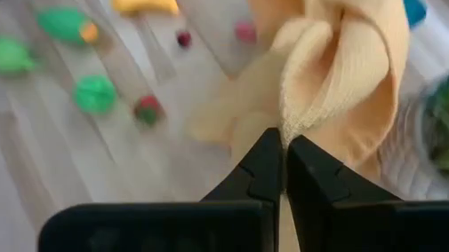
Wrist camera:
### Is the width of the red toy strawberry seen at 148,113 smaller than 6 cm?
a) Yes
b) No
a

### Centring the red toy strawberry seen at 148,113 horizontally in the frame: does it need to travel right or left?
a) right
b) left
a

